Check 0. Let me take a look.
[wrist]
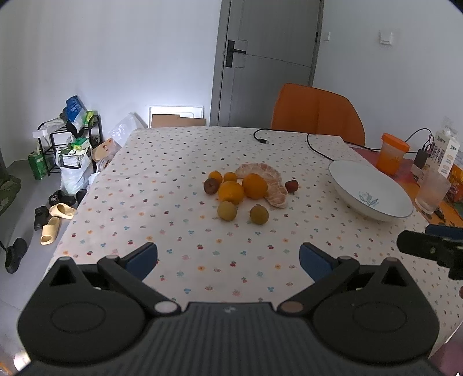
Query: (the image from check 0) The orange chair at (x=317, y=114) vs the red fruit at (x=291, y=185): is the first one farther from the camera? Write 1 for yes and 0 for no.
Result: 1
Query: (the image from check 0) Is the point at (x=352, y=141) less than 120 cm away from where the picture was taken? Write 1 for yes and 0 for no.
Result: 1
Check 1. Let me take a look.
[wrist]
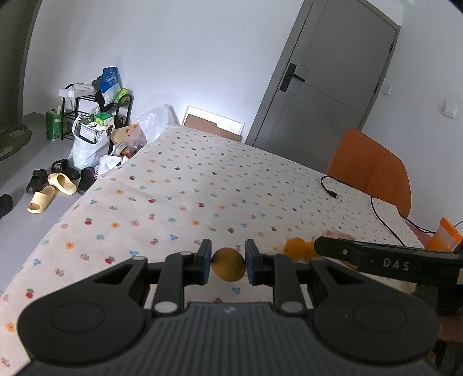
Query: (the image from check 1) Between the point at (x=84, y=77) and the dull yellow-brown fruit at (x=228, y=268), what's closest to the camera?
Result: The dull yellow-brown fruit at (x=228, y=268) is in front.
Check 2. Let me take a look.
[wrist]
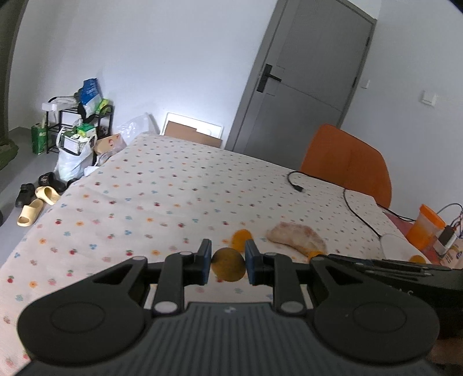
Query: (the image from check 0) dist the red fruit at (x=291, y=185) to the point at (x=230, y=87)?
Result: About 156.3 cm apart.
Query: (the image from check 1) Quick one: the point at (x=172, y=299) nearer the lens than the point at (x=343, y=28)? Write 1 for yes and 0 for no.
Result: 1
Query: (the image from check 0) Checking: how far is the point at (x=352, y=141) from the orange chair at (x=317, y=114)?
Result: roughly 21.1 cm
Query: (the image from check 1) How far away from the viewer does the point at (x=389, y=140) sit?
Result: Looks like 121.4 cm.
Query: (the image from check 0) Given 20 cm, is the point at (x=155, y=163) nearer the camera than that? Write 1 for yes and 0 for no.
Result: 0
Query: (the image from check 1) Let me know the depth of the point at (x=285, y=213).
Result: The depth is 29.8 cm.
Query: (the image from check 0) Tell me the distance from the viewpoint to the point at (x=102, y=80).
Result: The camera is 142.4 cm from the point at (x=102, y=80).
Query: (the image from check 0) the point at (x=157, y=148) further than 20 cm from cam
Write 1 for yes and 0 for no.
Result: 1
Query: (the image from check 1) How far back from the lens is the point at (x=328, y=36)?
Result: 122.2 cm.
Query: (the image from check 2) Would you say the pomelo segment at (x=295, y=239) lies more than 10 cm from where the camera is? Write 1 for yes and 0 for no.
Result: 1
